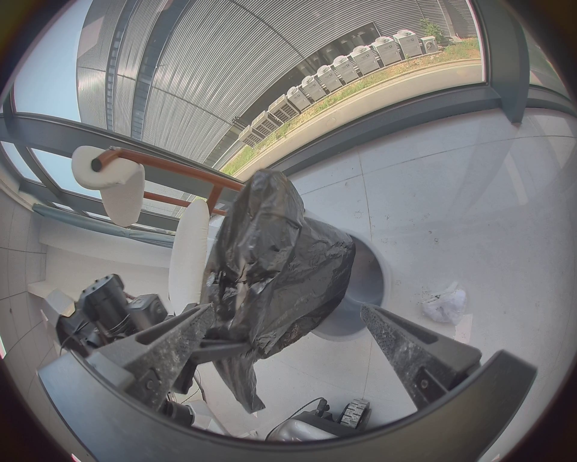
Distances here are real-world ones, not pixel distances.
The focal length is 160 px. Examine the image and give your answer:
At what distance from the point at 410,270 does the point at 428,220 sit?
0.156 metres

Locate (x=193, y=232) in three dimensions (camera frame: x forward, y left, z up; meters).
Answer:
(0.362, 0.239, 0.000)

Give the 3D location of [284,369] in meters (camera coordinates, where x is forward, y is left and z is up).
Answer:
(0.528, 0.016, -0.580)

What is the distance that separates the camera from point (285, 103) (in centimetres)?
50.6

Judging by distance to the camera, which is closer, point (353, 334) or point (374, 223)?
point (353, 334)

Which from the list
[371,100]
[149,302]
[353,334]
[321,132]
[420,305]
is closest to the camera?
[149,302]

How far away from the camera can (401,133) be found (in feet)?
1.430

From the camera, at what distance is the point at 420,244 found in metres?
0.366

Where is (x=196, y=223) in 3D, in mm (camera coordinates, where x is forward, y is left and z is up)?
(370, 237, 23)

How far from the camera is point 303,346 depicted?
50.3cm

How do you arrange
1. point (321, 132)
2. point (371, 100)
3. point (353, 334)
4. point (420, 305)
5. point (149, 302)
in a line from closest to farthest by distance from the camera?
1. point (149, 302)
2. point (353, 334)
3. point (420, 305)
4. point (371, 100)
5. point (321, 132)

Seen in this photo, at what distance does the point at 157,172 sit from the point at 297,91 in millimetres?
763

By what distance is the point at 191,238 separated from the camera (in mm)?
359

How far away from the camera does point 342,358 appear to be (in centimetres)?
40.9

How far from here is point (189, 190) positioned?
819mm

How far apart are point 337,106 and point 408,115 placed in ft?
0.852

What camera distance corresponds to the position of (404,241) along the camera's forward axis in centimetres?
40.1

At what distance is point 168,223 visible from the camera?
6.008 ft

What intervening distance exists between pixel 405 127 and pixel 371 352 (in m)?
0.777

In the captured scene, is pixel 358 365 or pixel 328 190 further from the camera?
pixel 328 190

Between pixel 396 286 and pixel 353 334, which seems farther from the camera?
pixel 396 286

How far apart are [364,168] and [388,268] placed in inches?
14.29

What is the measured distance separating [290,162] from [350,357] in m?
0.834
